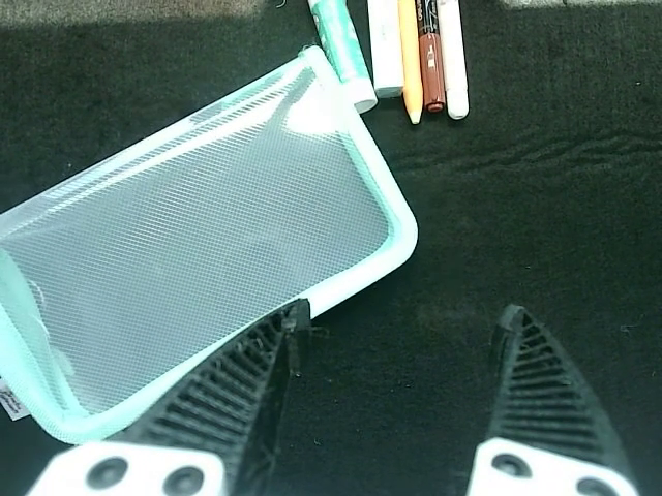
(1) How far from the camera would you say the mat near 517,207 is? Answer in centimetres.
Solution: 27.0
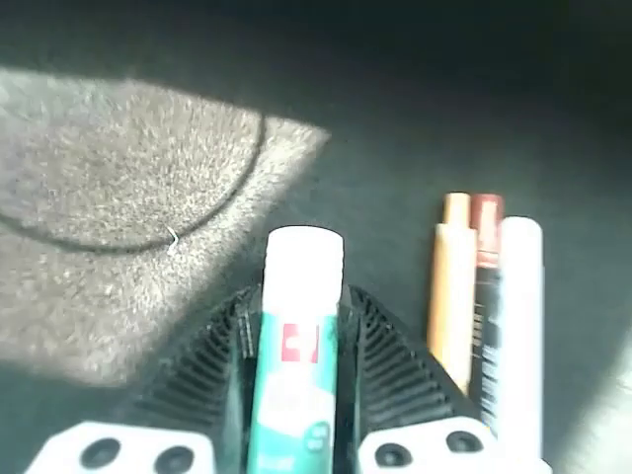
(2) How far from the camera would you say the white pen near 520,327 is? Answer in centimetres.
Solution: 15.7
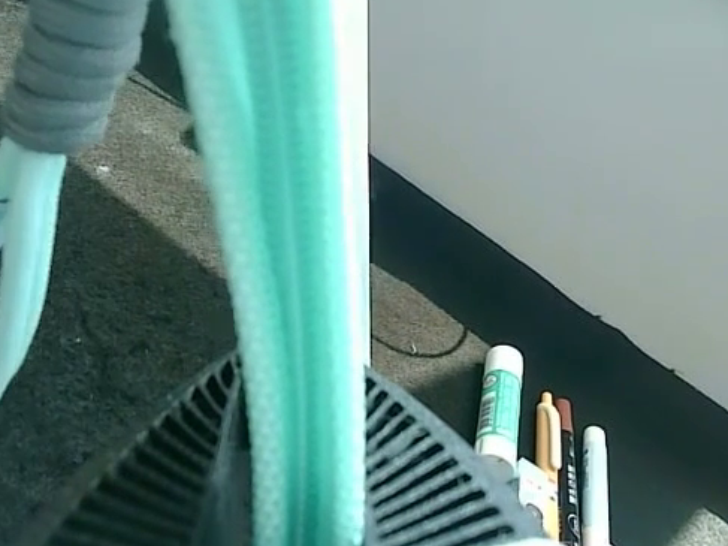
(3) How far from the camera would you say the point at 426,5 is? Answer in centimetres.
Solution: 43.2
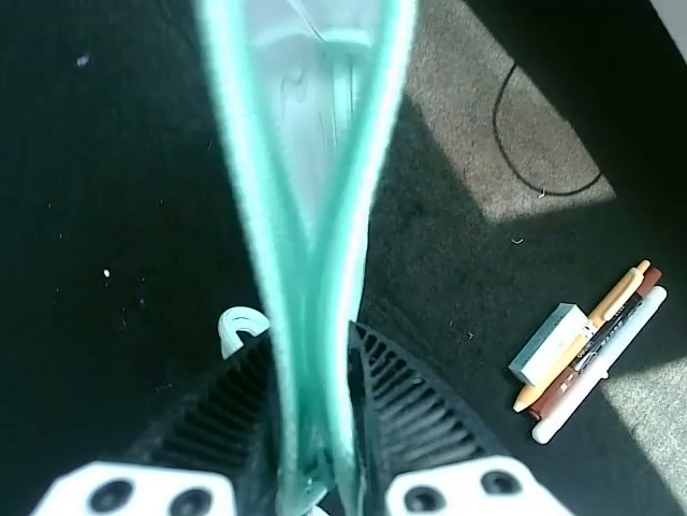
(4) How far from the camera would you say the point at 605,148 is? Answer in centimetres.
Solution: 38.5
